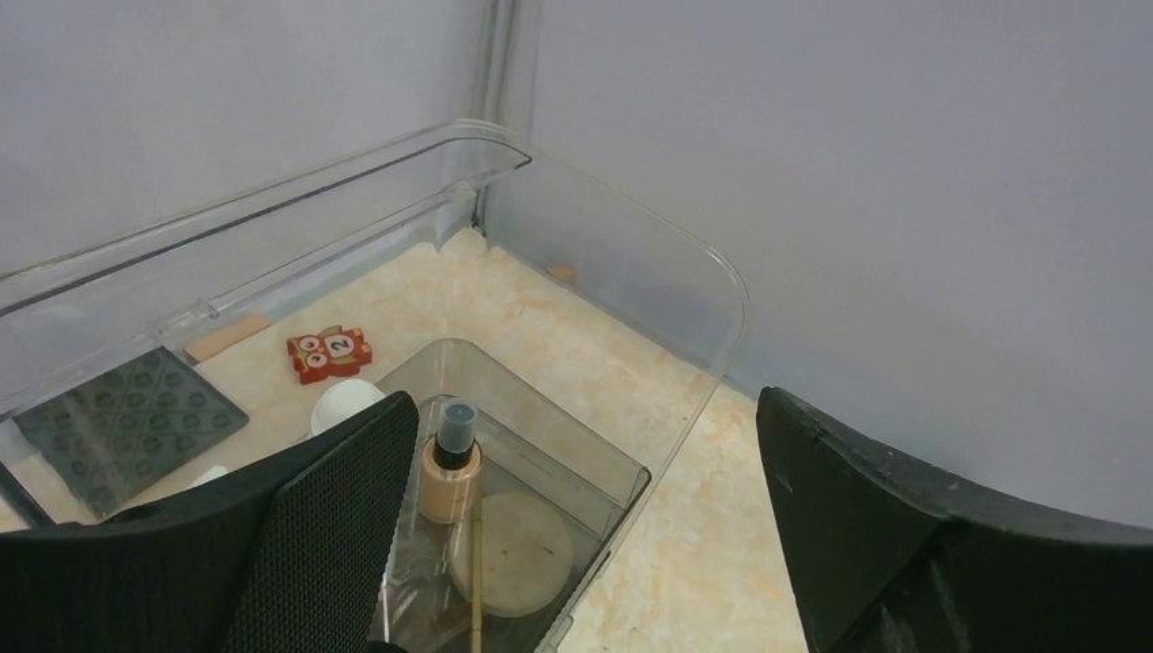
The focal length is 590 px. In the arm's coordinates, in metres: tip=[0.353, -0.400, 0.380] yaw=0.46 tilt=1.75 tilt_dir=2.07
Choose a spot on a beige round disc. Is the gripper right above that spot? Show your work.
Beige round disc: at (526, 540)
Where the gripper would land: below the picture
Offset right in the picture ≈ 0.018 m
Offset up in the picture ≈ 0.125 m
Picture right, in the arm's axes = (cos(yaw), sin(yaw)) = (cos(0.46), sin(0.46)) = (0.896, 0.444)
Picture up, in the arm's axes = (-sin(yaw), cos(yaw)) = (-0.444, 0.896)
Move = offset right × picture right + offset up × picture up = 0.018 × (0.896, 0.444) + 0.125 × (-0.444, 0.896) = (-0.039, 0.120) m
Goal = tip + move = (0.353, -0.400) + (-0.039, 0.120) = (0.314, -0.280) m
Distance to move = √((-0.039)² + 0.120²) = 0.126 m
Lined up (within 0.02 m)? 0.126 ≥ 0.02, so no
